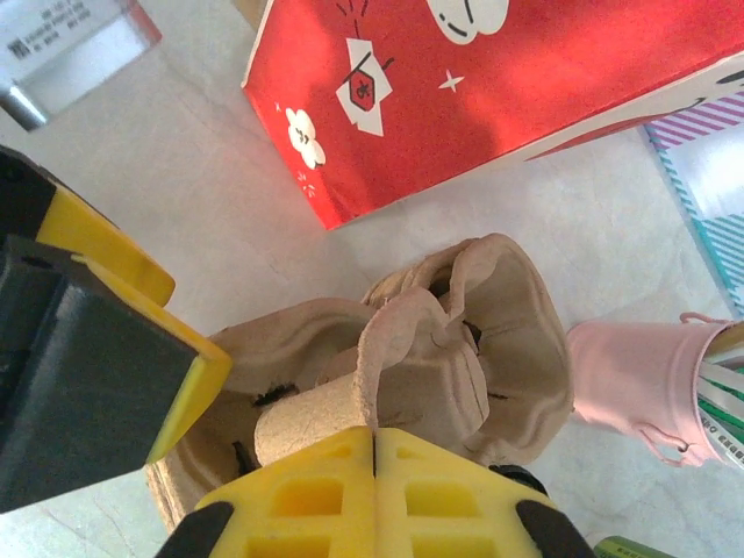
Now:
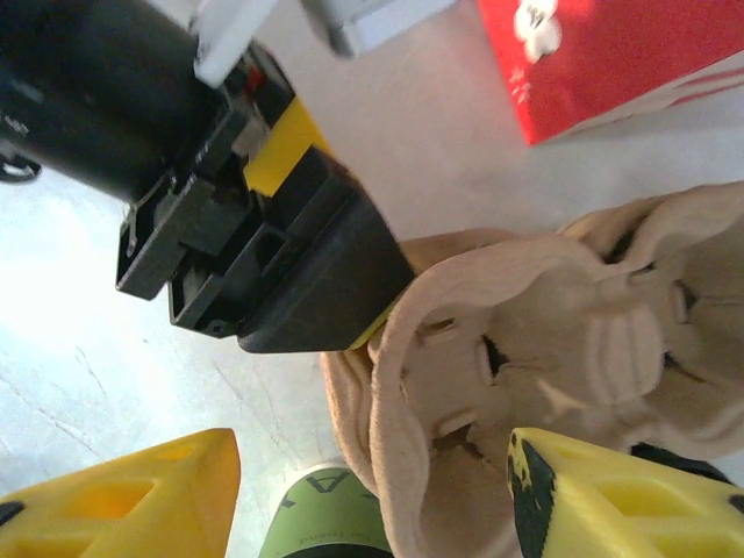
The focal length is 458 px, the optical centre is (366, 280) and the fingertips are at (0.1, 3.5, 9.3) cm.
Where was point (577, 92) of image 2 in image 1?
[347, 196]
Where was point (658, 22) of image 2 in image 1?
[390, 149]
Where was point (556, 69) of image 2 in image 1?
[328, 176]
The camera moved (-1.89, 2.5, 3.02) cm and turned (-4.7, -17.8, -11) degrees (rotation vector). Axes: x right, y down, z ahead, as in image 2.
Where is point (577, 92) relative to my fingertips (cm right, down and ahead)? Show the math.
Match in image 1: (347, 196)
Lens distortion: small
Without the rotation = (347, 196) rotated by (4.7, 17.8, 11) degrees = (514, 164)
Parallax in y = 164 − 92 = 72 px
Pixels from centre = 164 − 280 = -116 px
Depth = (focal length × move down − pixels from centre × move ahead) / parallax = (458 × 2.5 − (-116) × 3.02) / 72 = (1145 − (-350.32)) / 72 = 1495.32 / 72 = 20.8 cm
Right of the camera = (x − centre x) × depth / focal length = (577 − 366) × 20.8 / 458 = 9.6 cm
Down from the camera = (y − centre y) × depth / focal length = (92 − 280) × 20.8 / 458 = -8.5 cm
Offset = (right, down, depth) − fingertips = (9.6, -8.5, 20.8) − (0.1, 3.5, 9.3) = (9.5, -12.0, 11.5) cm
Between the fingers? no
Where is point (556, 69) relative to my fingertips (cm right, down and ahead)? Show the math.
Match in image 1: (328, 176)
Lens distortion: small
Without the rotation = (328, 176) rotated by (4.7, 17.8, 11) degrees = (498, 140)
Parallax in y = 140 − 69 = 71 px
Pixels from centre = 140 − 280 = -140 px
Depth = (focal length × move down − pixels from centre × move ahead) / parallax = (458 × 2.5 − (-140) × 3.02) / 71 = (1145 − (-422.8)) / 71 = 1567.8 / 71 = 22.1 cm
Right of the camera ≈ 9.2 cm
Down from the camera ≈ -10.3 cm
Offset = (right, down, depth) − fingertips = (9.2, -10.3, 22.1) − (0.1, 3.5, 9.3) = (9.1, -13.8, 12.8) cm
Between the fingers? no
